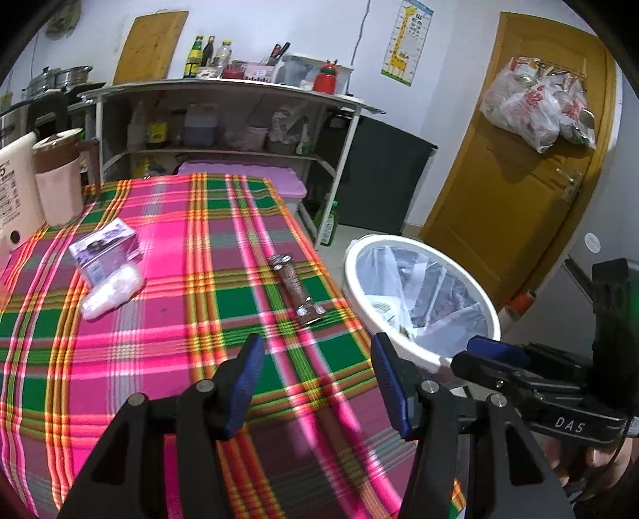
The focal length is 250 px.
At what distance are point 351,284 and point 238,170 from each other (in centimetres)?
91.7

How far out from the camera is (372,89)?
3.562ft

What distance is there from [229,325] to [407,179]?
4.727 feet

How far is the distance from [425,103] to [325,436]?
174.7cm

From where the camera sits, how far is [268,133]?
3.353ft

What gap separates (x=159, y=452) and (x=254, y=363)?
0.187ft

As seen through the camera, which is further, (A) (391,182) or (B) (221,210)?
(A) (391,182)

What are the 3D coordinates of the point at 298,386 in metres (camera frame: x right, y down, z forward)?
(-0.013, 0.083, 0.169)

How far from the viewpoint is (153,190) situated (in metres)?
0.328

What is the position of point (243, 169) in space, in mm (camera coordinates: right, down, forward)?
(-322, -467, 985)

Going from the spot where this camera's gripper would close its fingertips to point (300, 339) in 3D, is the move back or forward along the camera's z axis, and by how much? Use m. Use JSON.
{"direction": "forward", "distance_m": 0.072}

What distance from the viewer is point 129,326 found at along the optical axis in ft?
0.523

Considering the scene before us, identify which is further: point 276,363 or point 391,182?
point 391,182

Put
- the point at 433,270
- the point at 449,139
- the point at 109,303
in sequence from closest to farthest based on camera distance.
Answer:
the point at 109,303
the point at 433,270
the point at 449,139

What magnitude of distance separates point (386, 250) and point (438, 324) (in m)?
0.164

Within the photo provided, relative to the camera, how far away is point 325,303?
24.1 cm

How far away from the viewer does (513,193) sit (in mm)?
920

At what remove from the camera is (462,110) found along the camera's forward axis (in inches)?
42.54

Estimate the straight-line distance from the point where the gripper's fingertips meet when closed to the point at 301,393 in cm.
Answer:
6.3

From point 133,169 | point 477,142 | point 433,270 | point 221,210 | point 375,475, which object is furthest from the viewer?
point 477,142

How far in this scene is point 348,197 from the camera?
1353 millimetres

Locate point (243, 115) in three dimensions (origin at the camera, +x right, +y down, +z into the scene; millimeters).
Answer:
(-359, -792, 1005)

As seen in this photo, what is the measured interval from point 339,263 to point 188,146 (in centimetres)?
92.7

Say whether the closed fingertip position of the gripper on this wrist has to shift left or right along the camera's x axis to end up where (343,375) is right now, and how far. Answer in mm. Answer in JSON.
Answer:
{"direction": "right", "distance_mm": 22}

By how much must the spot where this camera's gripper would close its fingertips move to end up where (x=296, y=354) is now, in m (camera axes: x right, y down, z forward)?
(-0.015, 0.030, 0.059)

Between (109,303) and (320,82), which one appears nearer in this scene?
(109,303)

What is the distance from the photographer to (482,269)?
1156mm
